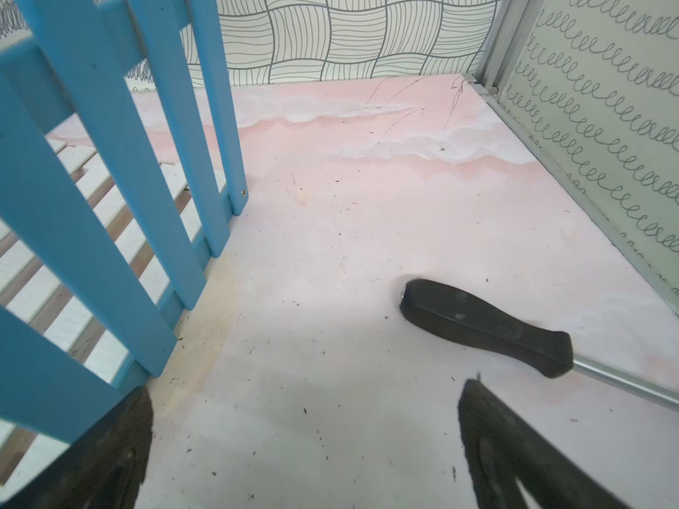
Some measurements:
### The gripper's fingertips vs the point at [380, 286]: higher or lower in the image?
The gripper's fingertips are lower in the image.

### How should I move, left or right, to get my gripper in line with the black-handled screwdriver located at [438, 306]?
Right, I think.

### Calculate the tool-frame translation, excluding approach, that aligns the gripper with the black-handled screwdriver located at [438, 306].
Go 7.6 cm right and 3.0 cm down.

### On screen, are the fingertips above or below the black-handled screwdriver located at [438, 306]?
The fingertips appear below the black-handled screwdriver located at [438, 306] in the image.

